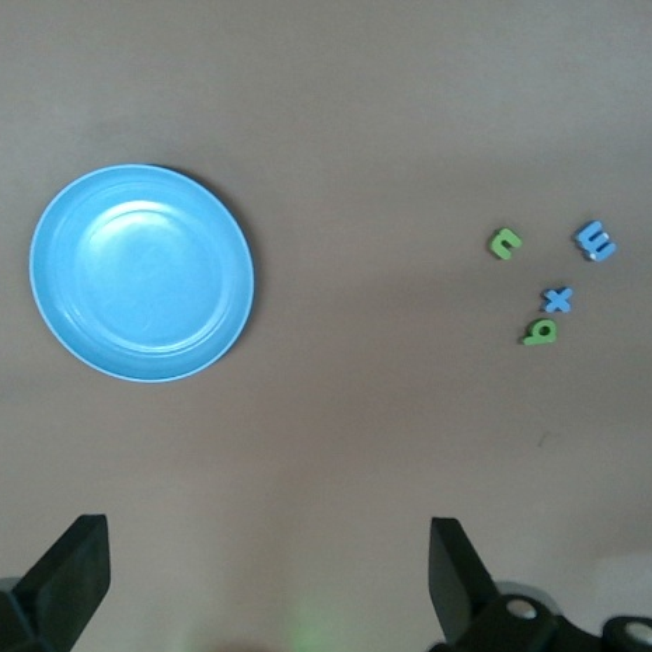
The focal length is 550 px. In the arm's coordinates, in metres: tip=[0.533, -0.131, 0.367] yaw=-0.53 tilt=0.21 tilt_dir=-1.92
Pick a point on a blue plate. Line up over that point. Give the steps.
Blue plate: pixel (140, 271)
Where the gripper would land: (276, 294)
Offset right in the image ~ -0.125 m
Offset up in the image ~ 0.028 m
Image right, in the arm's axes = (cos(yaw), sin(yaw)) = (cos(-0.53), sin(-0.53)) = (0.863, -0.506)
Image up, in the arm's axes = (-sin(yaw), cos(yaw)) = (0.506, 0.863)
Move = offset right * image right + offset up * image up = -0.125 * (0.863, -0.506) + 0.028 * (0.506, 0.863) = (-0.094, 0.087) m
Goal = tip + move = (0.533, -0.131) + (-0.094, 0.087) = (0.439, -0.044) m
Distance to move = sqrt((-0.094)**2 + 0.087**2) = 0.128 m
Lined up to begin with (within 0.02 m)? 0.128 >= 0.02, so no
